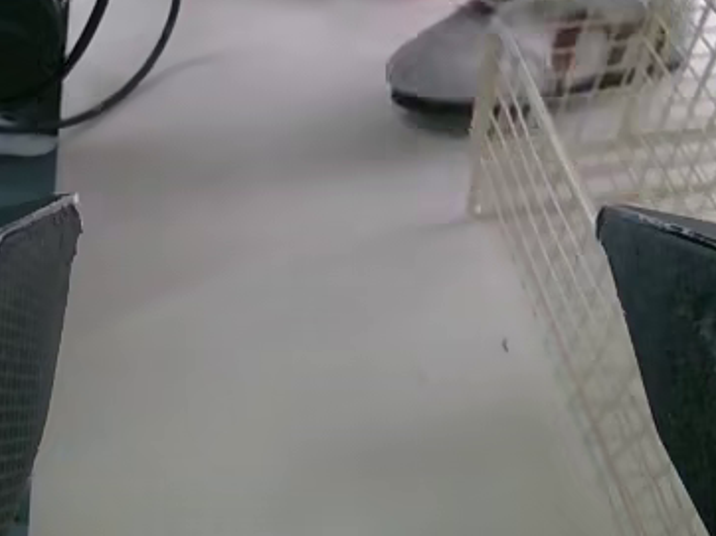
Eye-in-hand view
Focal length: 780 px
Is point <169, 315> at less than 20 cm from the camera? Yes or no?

no

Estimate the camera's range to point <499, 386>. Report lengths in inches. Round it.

about 13 in

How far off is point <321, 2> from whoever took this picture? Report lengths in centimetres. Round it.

about 46 cm

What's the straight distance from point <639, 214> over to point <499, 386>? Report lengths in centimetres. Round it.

about 23 cm

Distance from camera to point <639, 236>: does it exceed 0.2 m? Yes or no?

no

